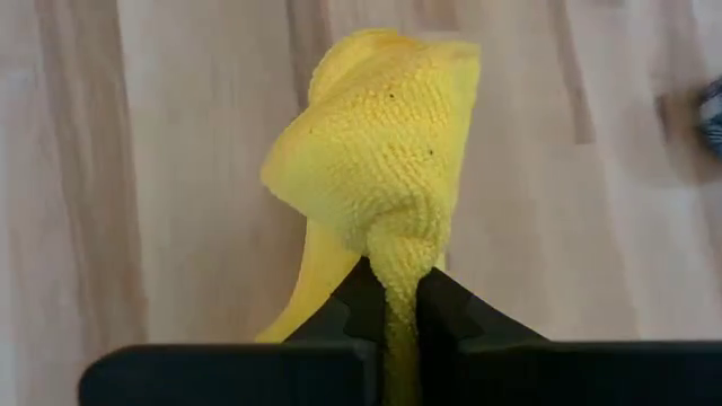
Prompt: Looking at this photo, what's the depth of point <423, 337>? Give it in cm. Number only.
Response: 7.5

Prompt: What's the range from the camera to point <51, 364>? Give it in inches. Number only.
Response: 5.2

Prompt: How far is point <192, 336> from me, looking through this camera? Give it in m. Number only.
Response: 0.143

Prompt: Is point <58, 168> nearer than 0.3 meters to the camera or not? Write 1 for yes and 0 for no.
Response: 1

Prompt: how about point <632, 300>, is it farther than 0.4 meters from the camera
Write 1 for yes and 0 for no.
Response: 0

